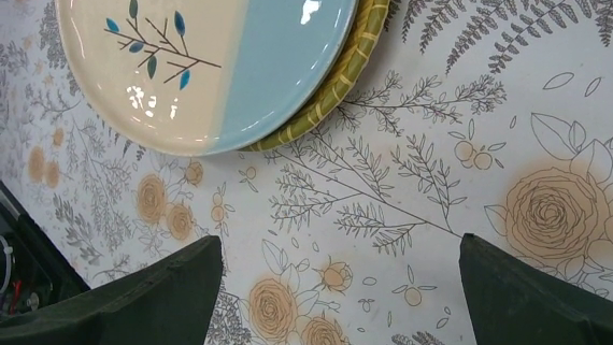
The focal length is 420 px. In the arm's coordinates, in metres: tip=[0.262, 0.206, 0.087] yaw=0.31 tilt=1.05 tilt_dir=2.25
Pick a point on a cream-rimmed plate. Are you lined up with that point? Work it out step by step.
Cream-rimmed plate: pixel (201, 34)
Where the gripper would land if lowered vertically: (423, 237)
Error right in the picture ≈ -0.113 m
Error up in the picture ≈ 0.114 m
Picture right, in the arm's axes = (cos(yaw), sin(yaw)) = (cos(0.31), sin(0.31)) = (0.952, 0.305)
Picture up, in the arm's axes = (-sin(yaw), cos(yaw)) = (-0.305, 0.952)
Move = error right × picture right + error up × picture up = -0.113 × (0.952, 0.305) + 0.114 × (-0.305, 0.952) = (-0.142, 0.074) m
Goal = tip + move = (0.262, 0.206) + (-0.142, 0.074) = (0.120, 0.280) m
Length of the move = √((-0.142)² + 0.074²) = 0.160 m
Lined up (within 0.02 m)? 0.160 ≥ 0.02, so no
